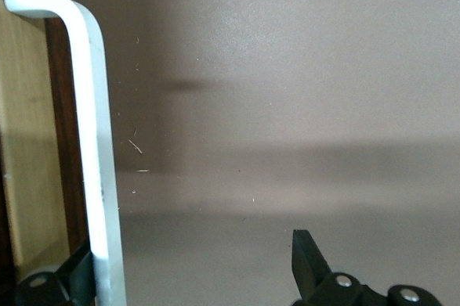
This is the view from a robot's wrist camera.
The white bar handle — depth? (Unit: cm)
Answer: About 11.6 cm
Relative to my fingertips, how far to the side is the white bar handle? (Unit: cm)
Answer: Left: 6.4 cm
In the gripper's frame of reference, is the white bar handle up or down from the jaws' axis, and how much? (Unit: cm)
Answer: Up: 11.1 cm
